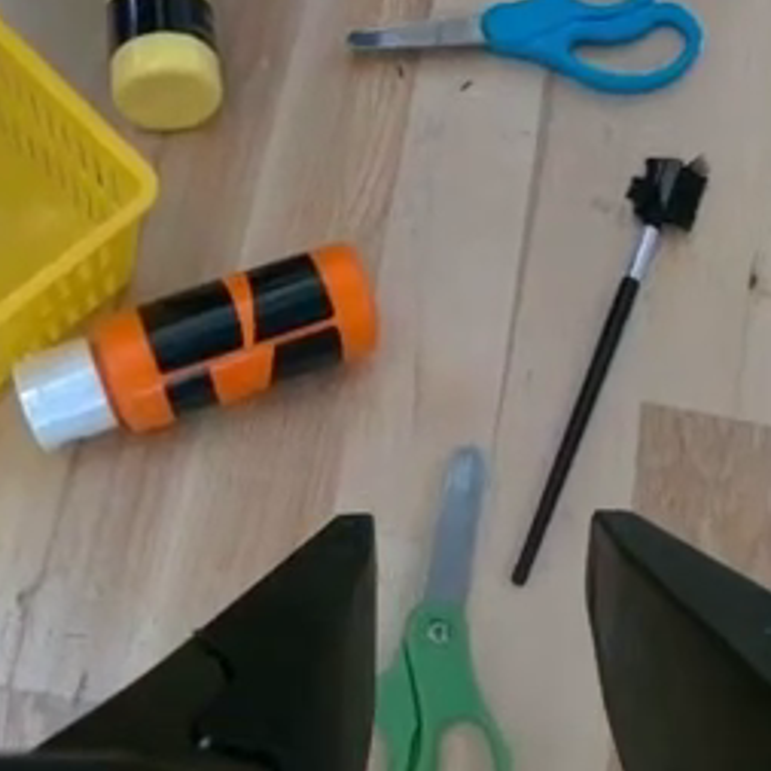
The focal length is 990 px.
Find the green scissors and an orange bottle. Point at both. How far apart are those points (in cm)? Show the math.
Green scissors: at (431, 702), depth ≈ 26.8 cm
Orange bottle: at (193, 351), depth ≈ 26.6 cm
Gap across the image ≈ 11.5 cm
Depth gap = 26.8 - 26.6 = 0.2 cm
Straight-line distance = √(gap across the image² + depth gap²) = √(11.5² + 0.2²) = 11.5 cm
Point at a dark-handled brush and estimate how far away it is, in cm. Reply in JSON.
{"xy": [665, 193], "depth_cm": 32.6}
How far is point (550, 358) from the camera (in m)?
0.308
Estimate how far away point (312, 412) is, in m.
0.296
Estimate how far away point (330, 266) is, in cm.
27.8
